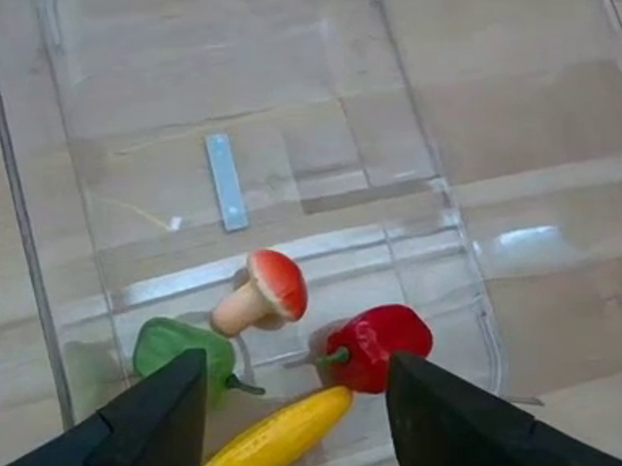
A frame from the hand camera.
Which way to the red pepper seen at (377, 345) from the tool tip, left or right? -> right
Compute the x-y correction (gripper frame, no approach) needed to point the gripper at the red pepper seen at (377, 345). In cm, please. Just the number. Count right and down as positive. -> (3.8, 2.6)
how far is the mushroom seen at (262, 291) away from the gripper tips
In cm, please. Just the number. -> 8.1
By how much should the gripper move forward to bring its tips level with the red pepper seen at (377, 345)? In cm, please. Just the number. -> 7.2
